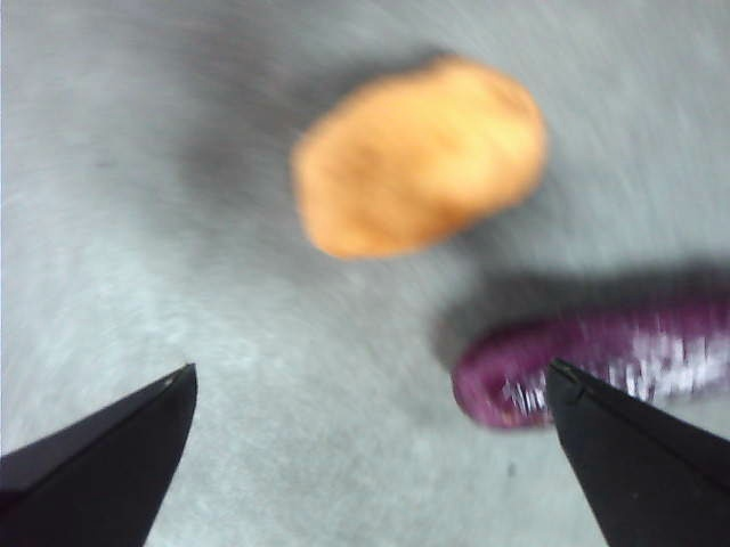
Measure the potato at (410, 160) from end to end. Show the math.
Real size ≈ 9.3 cm
Edges: (297, 198), (541, 117)
Size in pixels = √((541 − 297)² + (198 − 117)²) = 257 px
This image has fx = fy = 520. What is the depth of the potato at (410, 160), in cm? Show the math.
Depth = focal length × real size / size in pixels = 520 × 9.3 / 257 = 18.8 cm
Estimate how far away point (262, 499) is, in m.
0.261
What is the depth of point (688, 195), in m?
0.198
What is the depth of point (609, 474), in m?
0.105
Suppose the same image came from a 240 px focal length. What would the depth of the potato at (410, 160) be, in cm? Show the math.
Depth = focal length × real size / size in pixels = 240 × 9.3 / 257 = 8.7 cm
